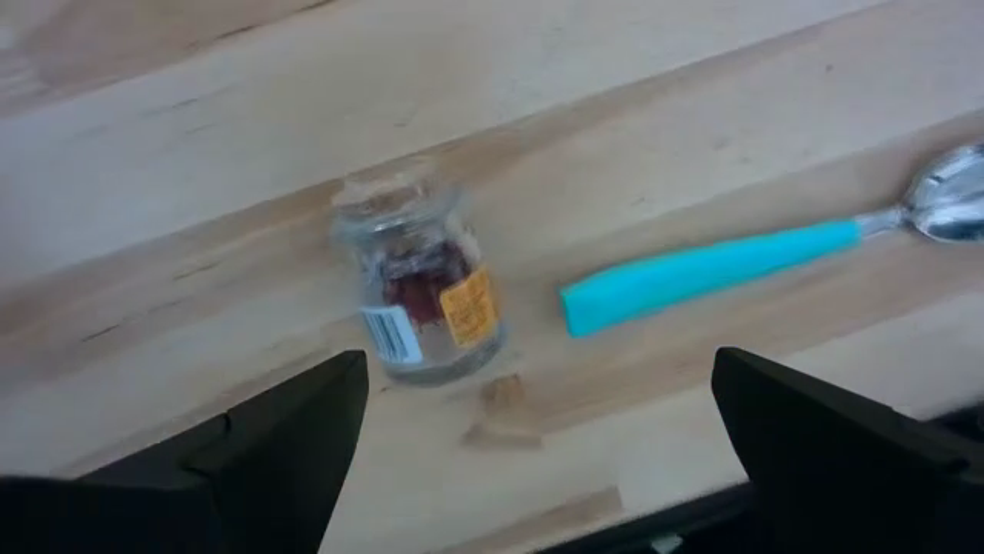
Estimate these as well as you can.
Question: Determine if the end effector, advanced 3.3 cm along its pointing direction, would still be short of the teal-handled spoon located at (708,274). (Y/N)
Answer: Y.

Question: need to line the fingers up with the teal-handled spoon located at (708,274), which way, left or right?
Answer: Right.

